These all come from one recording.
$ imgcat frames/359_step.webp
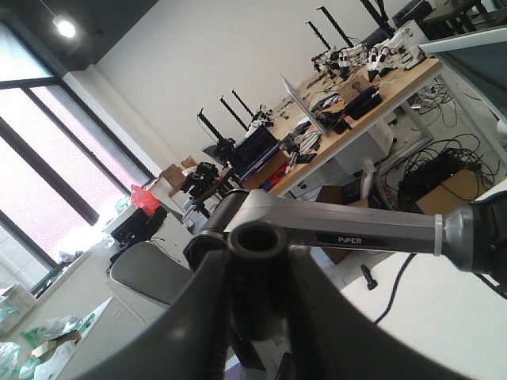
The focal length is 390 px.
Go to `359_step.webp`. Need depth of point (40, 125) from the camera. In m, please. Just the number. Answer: 4.34
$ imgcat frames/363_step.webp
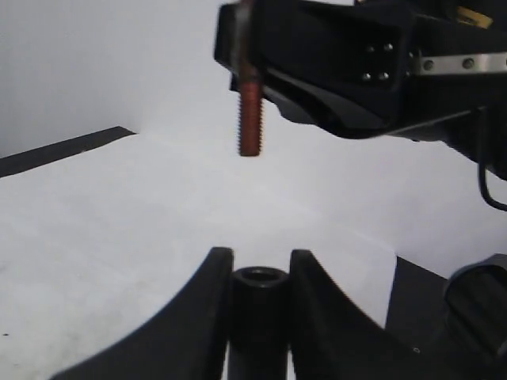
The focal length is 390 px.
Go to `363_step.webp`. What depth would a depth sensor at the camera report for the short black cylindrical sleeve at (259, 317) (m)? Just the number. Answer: 0.10
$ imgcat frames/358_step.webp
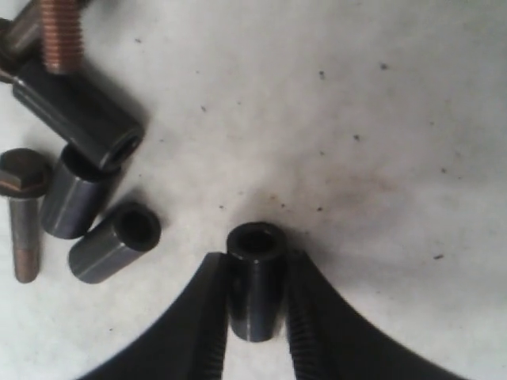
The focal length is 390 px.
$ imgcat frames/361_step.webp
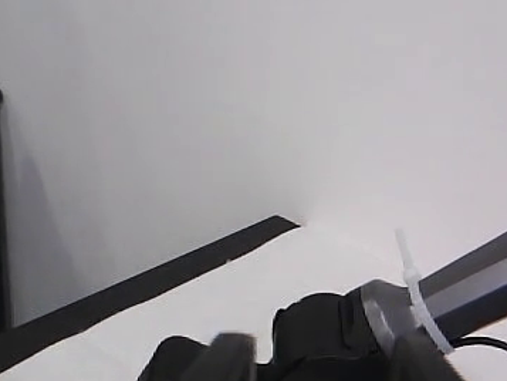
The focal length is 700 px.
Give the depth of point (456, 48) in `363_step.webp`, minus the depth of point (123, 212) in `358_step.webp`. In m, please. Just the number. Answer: 0.03
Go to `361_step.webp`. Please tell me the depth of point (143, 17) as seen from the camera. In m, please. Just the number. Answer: 1.14
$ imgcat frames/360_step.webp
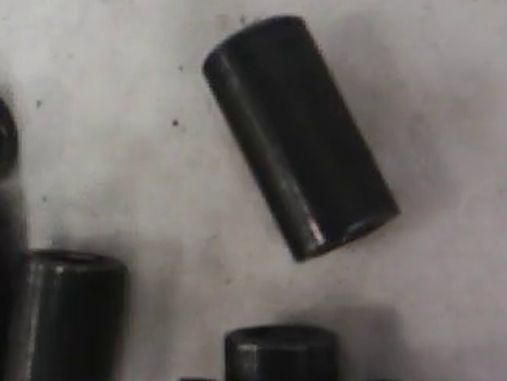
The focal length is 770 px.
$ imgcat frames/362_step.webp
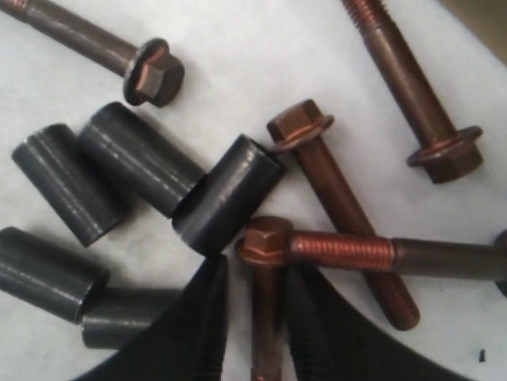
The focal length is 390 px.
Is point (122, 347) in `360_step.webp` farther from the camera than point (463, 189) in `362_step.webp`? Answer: Yes
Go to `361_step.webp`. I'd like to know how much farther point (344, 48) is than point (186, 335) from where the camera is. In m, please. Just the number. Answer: 0.13
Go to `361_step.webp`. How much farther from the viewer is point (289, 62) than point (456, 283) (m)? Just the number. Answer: 0.60
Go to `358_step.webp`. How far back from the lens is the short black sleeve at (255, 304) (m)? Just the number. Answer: 0.11
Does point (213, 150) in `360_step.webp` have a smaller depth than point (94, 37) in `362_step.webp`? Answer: No
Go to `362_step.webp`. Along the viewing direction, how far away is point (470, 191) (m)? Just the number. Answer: 0.12
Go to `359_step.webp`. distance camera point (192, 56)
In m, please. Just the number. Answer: 5.32
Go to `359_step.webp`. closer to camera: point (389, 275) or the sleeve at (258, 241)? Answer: sleeve at (258, 241)
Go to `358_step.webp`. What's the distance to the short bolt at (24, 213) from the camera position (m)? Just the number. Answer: 0.15
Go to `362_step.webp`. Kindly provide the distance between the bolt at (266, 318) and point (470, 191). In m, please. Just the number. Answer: 0.07
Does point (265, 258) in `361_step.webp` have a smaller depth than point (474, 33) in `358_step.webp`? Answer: No
